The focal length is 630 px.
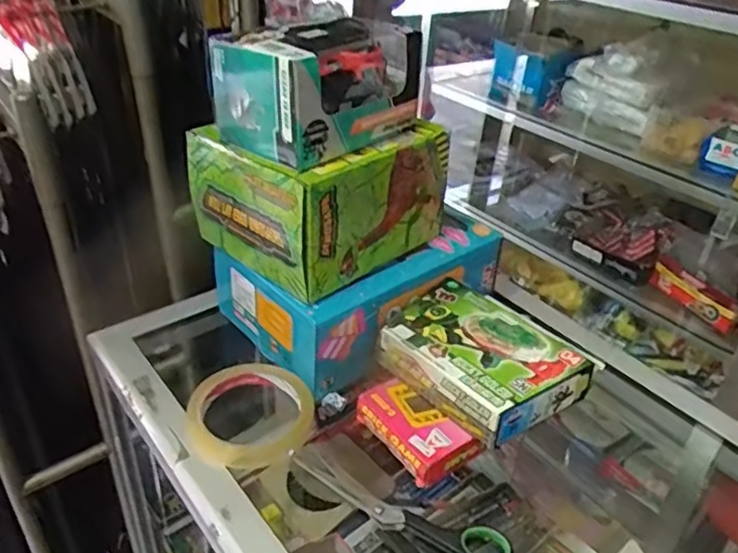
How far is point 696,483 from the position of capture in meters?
1.033

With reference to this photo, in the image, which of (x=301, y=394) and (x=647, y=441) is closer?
(x=301, y=394)

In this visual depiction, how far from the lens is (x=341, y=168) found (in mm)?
439

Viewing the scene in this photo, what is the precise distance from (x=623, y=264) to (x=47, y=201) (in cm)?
88.4

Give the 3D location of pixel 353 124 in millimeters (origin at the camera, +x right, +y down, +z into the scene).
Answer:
(-11, -110, 451)

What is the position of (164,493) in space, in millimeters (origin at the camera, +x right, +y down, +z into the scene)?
(-211, 222, 646)

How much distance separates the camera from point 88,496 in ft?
2.854

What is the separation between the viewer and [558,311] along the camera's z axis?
1.399 metres

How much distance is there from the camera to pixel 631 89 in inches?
38.85

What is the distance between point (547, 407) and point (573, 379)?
2.9 cm

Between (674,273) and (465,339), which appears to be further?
(674,273)

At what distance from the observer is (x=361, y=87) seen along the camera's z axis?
48.6 cm

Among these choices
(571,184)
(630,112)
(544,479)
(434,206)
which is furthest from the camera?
(544,479)

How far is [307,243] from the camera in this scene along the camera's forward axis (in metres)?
0.442

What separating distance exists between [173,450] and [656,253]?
2.964 feet

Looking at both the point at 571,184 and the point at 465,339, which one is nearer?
the point at 465,339

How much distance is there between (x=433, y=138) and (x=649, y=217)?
0.802 metres

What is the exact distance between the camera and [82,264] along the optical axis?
81.0 cm

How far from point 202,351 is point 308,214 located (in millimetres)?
260

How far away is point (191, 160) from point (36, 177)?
0.219 m

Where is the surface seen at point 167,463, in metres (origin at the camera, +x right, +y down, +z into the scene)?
(-0.143, 0.132, 0.444)

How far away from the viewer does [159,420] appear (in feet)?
1.578

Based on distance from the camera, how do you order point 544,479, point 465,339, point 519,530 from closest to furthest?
point 465,339 < point 519,530 < point 544,479
